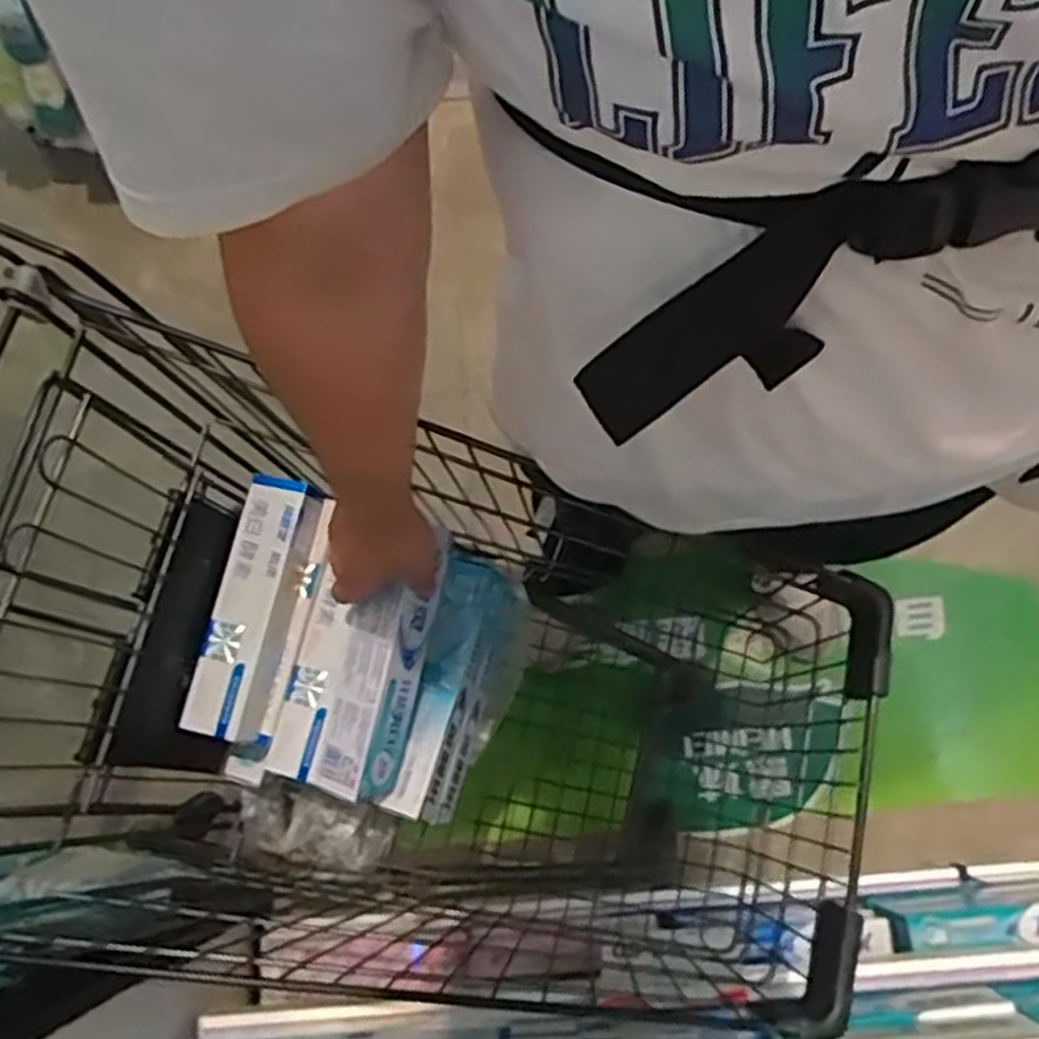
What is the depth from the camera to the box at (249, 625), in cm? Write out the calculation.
Opposite edges: (292, 479), (215, 739)
True span across the view: about 23.9 cm
Span in the image = sqrt((292 - 215)^2 + (739 - 479)^2) = 271 px
Focal length: about 870 px
Distance from the camera = focal length * true span / span in the image = 870 * 23.9 / 271 = 76.7 cm
